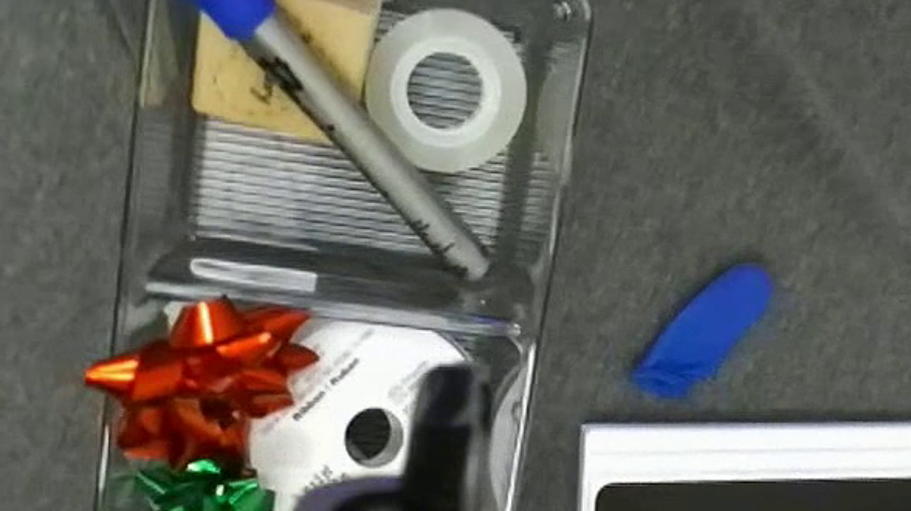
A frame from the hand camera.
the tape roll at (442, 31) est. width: 5.3 cm
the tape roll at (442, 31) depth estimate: 36.9 cm
